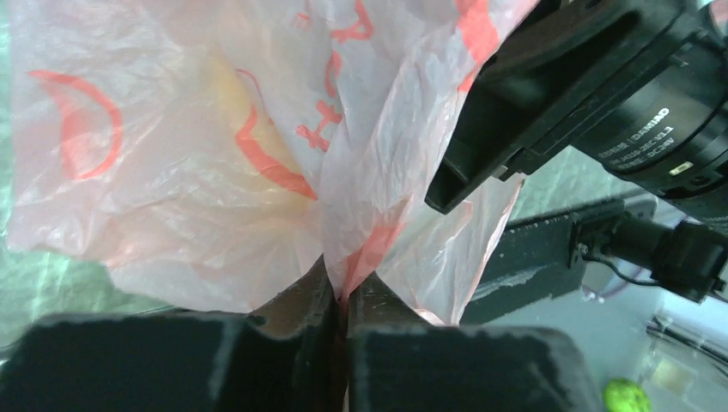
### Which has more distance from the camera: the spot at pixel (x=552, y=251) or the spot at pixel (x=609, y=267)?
the spot at pixel (x=609, y=267)

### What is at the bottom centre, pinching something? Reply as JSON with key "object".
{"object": "gripper jaws"}

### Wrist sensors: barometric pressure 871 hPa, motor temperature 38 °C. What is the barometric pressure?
The barometric pressure is 871 hPa.

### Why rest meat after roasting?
Resting lets the juices settle back through the meat, so less is lost when it is cut.

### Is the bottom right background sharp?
No, it's blurry

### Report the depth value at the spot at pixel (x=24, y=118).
approximately 0.182m

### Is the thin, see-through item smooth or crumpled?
It is crumpled and gathered together near the bottom.

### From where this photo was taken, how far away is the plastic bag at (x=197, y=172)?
approximately 0.208m

